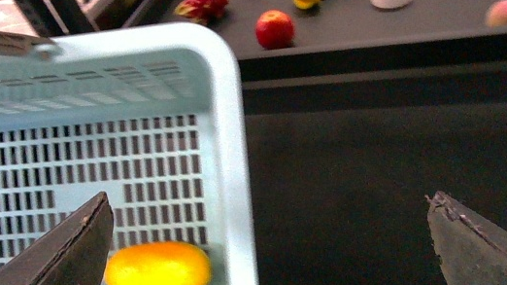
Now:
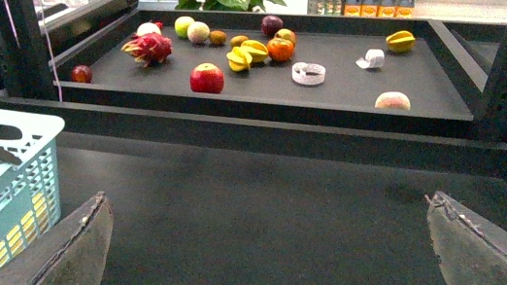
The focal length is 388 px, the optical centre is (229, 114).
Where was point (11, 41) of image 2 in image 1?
hidden
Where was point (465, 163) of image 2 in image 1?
out of view
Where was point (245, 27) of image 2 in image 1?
out of view
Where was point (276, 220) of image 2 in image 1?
[391, 193]
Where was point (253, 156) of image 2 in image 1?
[348, 114]
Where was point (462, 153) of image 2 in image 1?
out of view
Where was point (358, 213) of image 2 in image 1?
[493, 171]
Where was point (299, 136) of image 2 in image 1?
[400, 84]
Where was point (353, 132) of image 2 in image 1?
[469, 68]
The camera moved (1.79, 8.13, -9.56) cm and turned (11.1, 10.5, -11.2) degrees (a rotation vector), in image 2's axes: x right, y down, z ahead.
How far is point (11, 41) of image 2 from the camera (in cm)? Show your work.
Same point in image 1: hidden, so can't triangulate
Estimated depth ≈ 88.2 cm
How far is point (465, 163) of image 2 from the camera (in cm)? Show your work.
Same point in image 1: out of view, so can't triangulate
Estimated depth ≈ 74.9 cm
